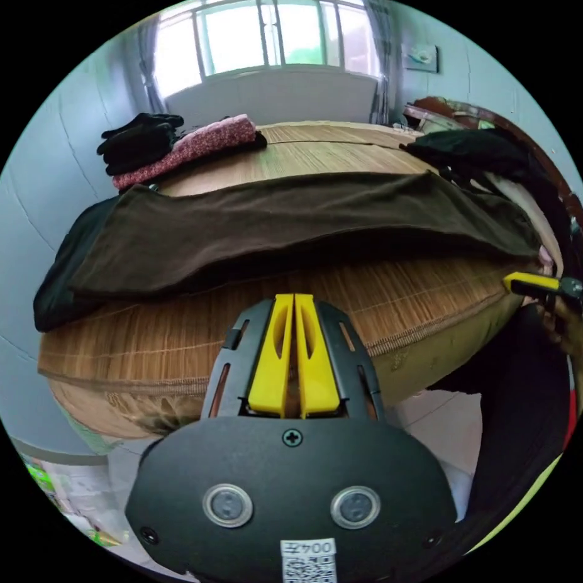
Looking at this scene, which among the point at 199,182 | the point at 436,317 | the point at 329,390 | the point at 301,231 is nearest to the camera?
the point at 329,390

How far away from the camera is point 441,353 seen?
5.84 inches

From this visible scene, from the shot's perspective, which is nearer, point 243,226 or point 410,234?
point 410,234

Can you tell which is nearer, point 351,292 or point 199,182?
point 351,292

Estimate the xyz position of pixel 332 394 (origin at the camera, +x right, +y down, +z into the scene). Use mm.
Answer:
(17, 41, 63)

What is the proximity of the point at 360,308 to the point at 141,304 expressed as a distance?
258 mm

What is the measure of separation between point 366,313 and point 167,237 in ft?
0.939

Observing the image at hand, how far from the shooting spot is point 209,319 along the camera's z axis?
166mm

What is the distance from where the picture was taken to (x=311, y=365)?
75 millimetres

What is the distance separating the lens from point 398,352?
0.141 meters

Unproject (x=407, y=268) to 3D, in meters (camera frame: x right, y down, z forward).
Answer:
(0.139, -0.029, 0.185)

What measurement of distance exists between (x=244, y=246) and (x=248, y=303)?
7.3 centimetres

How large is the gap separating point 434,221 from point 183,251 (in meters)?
0.388

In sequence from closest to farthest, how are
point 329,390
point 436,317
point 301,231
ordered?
1. point 329,390
2. point 436,317
3. point 301,231

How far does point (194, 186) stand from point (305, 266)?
1.335 ft

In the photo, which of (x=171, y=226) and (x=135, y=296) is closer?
(x=135, y=296)

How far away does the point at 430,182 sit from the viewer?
27.9 centimetres

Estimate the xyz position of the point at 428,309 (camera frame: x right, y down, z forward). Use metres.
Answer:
(0.147, 0.017, 0.156)

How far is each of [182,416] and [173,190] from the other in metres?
0.529

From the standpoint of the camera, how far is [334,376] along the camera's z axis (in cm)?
7.1

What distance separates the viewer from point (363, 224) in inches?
8.61

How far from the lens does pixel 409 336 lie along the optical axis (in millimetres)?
144

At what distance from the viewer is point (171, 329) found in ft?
0.525
